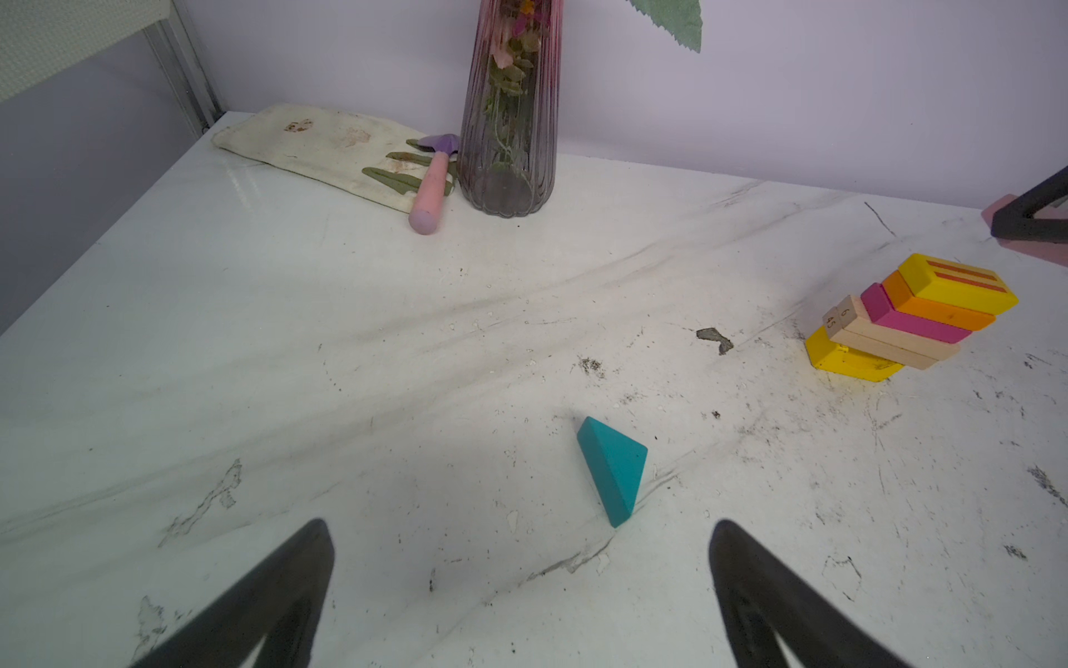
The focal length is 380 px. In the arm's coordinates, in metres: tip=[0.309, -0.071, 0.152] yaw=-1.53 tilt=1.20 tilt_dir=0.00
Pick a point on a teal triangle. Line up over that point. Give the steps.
Teal triangle: at (613, 468)
Going straight down, the gripper lands at: (490, 621)
Error right in the image ≈ 0.066 m
Error up in the image ≈ 0.064 m
Image right, in the arm's axes = (cos(yaw), sin(yaw)) = (cos(-1.53), sin(-1.53)) = (0.041, -0.999)
Image up, in the arm's axes = (-sin(yaw), cos(yaw)) = (0.999, 0.041)
Move = error right * image right + error up * image up = 0.066 * (0.041, -0.999) + 0.064 * (0.999, 0.041) = (0.067, -0.063) m
New position = tip + move = (0.309, -0.071) + (0.067, -0.063) = (0.376, -0.134) m
Length of the move = sqrt(0.067^2 + (-0.063)^2) = 0.092 m
Lined up before moving (within 0.02 m)? 0.092 >= 0.02, so no
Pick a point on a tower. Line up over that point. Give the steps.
Tower: at (908, 318)
Going straight down, the gripper lands at: (490, 621)
Error right in the image ≈ 0.287 m
Error up in the image ≈ 0.157 m
Image right, in the arm's axes = (cos(yaw), sin(yaw)) = (cos(-1.53), sin(-1.53)) = (0.041, -0.999)
Image up, in the arm's axes = (-sin(yaw), cos(yaw)) = (0.999, 0.041)
Move = error right * image right + error up * image up = 0.287 * (0.041, -0.999) + 0.157 * (0.999, 0.041) = (0.169, -0.280) m
New position = tip + move = (0.309, -0.071) + (0.169, -0.280) = (0.478, -0.351) m
Length of the move = sqrt(0.169^2 + (-0.280)^2) = 0.327 m
Lined up before moving (within 0.02 m)? 0.327 >= 0.02, so no
